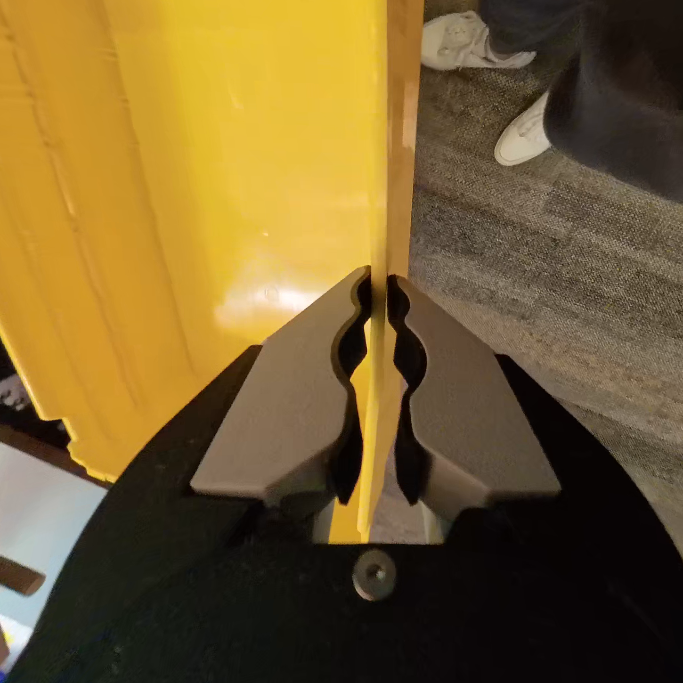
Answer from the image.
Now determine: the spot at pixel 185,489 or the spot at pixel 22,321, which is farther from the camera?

the spot at pixel 22,321

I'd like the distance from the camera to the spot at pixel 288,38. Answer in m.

0.176 meters

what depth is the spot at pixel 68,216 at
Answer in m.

0.229 meters

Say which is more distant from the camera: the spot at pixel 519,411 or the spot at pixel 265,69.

the spot at pixel 265,69

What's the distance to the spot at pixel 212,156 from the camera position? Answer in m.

0.225 meters

